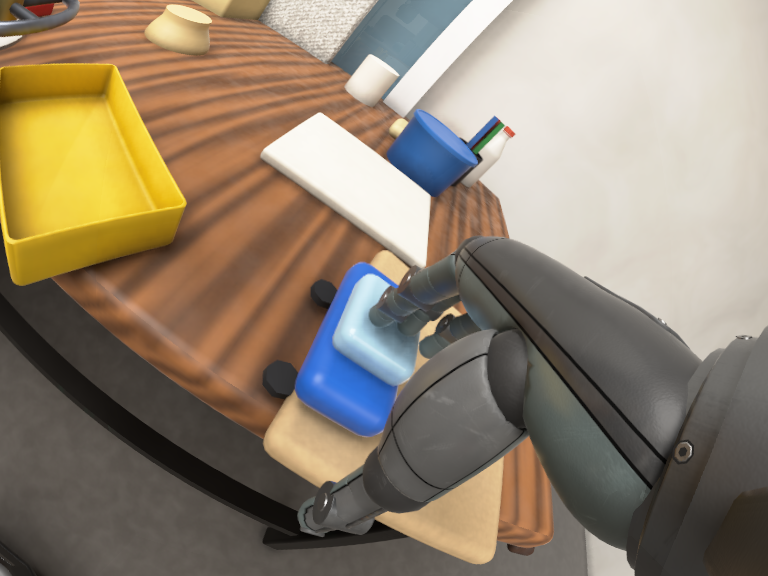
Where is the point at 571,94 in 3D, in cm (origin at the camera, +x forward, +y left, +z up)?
(95.4, -60.0, 61.9)

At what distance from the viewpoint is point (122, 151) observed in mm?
274

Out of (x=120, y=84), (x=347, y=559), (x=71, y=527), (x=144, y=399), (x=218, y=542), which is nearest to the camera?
(x=120, y=84)

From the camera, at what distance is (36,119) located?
21.4 cm

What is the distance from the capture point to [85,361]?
0.738m

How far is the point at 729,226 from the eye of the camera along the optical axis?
1.031 meters

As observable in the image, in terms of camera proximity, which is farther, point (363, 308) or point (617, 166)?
point (617, 166)

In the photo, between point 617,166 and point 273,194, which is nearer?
point 273,194

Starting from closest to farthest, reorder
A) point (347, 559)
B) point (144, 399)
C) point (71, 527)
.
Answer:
point (71, 527)
point (144, 399)
point (347, 559)

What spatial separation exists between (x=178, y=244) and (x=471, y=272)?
252mm

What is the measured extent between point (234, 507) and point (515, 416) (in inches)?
28.91

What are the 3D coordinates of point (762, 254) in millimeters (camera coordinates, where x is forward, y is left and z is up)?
(1037, -1746, 154)

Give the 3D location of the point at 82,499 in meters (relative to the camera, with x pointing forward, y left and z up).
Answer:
(0.541, 0.697, -0.489)

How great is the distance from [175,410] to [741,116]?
83.73 inches

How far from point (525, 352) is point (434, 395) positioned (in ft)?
0.083

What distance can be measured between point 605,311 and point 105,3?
876mm

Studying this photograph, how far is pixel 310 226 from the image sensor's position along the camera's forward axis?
1.320ft

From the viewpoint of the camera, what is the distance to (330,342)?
9.35 inches

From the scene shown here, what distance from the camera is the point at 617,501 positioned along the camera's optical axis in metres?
0.048

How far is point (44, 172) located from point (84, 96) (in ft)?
0.464

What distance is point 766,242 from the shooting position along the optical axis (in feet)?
3.286

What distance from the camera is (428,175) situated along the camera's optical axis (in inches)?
26.30

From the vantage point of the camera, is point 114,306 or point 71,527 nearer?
point 114,306
